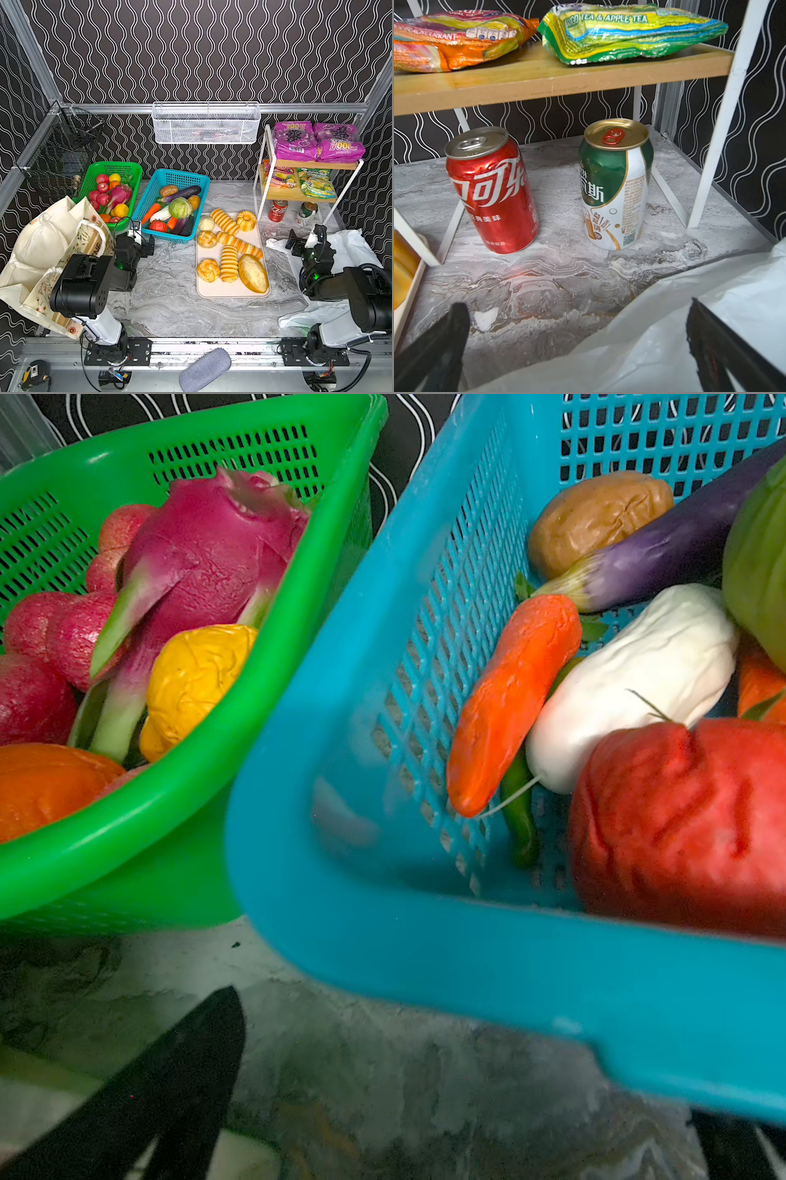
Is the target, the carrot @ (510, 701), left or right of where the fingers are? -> Right.
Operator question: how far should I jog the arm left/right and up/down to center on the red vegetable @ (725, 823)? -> Right by 6 cm, up by 3 cm.
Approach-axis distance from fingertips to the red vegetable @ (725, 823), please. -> About 2 cm.
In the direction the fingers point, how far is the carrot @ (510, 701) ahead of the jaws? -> About 8 cm.
